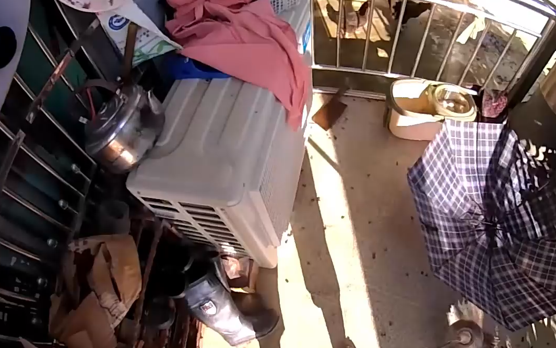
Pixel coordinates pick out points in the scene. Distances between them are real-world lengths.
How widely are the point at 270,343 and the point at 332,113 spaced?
43.91 inches

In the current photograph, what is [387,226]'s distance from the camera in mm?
1283

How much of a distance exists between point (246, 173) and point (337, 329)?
0.739 m

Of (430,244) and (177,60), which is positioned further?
(430,244)

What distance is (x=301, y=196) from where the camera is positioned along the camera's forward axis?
4.542 feet

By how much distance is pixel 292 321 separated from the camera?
1121 millimetres

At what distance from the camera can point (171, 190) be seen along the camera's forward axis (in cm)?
75.8

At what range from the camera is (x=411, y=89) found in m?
1.450

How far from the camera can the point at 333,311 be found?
3.717ft

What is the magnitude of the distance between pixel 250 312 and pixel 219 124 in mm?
685

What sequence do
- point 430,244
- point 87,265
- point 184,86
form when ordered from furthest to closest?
point 430,244, point 184,86, point 87,265

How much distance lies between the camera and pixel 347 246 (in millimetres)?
1270

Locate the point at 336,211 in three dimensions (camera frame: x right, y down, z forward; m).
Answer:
(0.246, 0.160, 1.338)

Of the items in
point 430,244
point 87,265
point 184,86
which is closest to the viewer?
point 87,265

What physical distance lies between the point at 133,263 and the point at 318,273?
28.70 inches

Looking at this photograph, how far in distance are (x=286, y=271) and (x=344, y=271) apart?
232mm

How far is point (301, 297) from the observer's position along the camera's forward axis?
46.36 inches

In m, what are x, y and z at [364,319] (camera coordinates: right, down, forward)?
(0.319, 0.548, 1.097)

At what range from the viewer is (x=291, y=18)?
1.030 metres

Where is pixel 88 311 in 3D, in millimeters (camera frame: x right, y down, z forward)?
(-474, 297, 626)

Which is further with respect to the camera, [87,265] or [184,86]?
[184,86]

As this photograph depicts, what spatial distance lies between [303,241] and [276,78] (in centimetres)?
68.1
